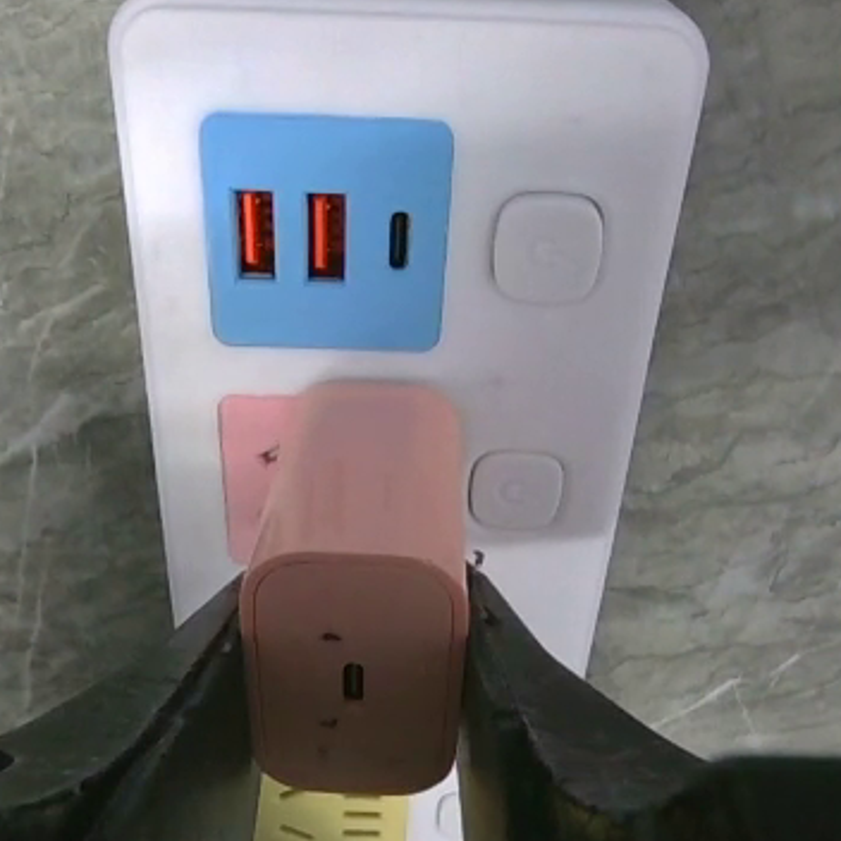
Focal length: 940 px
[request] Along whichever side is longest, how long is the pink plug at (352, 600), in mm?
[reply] ~59 mm.
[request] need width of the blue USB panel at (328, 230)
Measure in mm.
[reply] ~33 mm.
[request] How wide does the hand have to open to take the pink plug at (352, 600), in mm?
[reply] ~27 mm.
